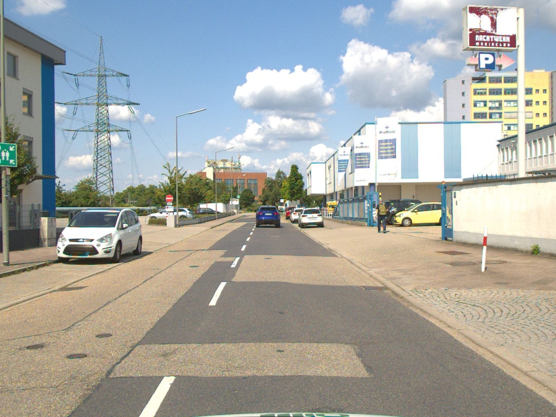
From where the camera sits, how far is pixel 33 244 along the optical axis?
2105 centimetres

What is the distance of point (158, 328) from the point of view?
7.53 metres

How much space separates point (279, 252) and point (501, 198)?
7.86 metres

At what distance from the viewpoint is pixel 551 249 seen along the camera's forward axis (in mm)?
14758

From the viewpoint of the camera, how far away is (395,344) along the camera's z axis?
273 inches

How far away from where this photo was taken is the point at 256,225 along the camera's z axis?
43258 millimetres

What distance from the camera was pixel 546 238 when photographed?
15.0 metres

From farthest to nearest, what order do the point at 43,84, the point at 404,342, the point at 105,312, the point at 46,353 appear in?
the point at 43,84
the point at 105,312
the point at 404,342
the point at 46,353

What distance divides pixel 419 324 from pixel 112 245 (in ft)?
37.3

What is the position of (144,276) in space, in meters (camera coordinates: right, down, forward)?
(-3.34, 1.62, 14.07)

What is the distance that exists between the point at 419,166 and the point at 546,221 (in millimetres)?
51374

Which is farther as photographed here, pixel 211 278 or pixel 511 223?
pixel 511 223

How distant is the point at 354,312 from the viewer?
8795 mm

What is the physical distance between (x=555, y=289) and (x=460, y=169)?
57.7m

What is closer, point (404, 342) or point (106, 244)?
point (404, 342)

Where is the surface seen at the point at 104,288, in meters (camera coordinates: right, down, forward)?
(-3.75, 1.65, 12.10)

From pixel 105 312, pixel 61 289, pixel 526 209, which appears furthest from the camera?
pixel 526 209

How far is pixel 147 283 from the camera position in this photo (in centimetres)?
1253

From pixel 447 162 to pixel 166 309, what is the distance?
60597 mm

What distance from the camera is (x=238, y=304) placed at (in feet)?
30.5

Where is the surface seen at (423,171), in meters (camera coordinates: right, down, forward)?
(16.83, -4.06, 65.24)

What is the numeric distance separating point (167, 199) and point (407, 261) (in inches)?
1272
